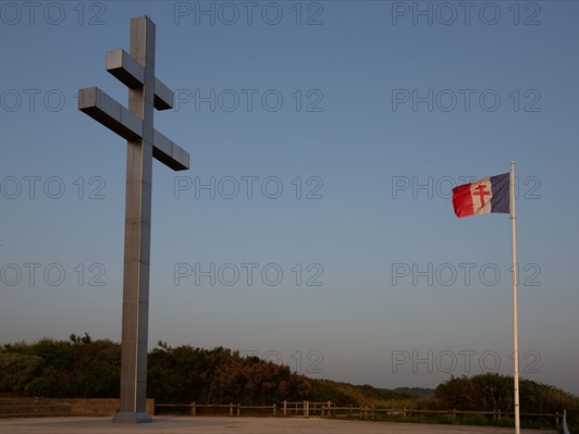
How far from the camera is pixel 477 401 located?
1208 inches

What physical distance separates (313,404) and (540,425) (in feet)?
40.5

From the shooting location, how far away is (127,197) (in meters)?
23.7

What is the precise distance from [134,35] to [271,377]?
22.7m

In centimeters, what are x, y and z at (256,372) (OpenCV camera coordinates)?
(-187, 874, 4076)

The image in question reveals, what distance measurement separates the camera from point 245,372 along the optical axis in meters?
40.7

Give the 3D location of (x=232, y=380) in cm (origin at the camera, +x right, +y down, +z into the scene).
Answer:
(-321, 915, 4065)

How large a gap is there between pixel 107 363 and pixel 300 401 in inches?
439

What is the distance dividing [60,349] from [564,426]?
100 ft

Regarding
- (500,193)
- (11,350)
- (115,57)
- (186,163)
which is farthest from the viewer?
(11,350)

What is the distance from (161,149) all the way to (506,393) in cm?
1746

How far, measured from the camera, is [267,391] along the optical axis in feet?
133

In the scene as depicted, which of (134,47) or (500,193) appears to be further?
(134,47)

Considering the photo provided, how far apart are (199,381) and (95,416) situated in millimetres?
12981

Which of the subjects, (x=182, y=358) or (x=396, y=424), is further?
(x=182, y=358)

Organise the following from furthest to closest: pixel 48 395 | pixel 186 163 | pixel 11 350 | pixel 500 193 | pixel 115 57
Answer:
pixel 11 350, pixel 48 395, pixel 186 163, pixel 115 57, pixel 500 193

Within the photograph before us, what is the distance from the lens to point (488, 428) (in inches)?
1031

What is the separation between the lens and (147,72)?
80.4 ft

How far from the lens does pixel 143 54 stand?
24395 millimetres

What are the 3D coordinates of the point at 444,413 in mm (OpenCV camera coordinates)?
(6533, 8300, 30659)

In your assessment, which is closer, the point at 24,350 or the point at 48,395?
the point at 48,395

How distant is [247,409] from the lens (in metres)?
37.1

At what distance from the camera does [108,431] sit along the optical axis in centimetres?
1908
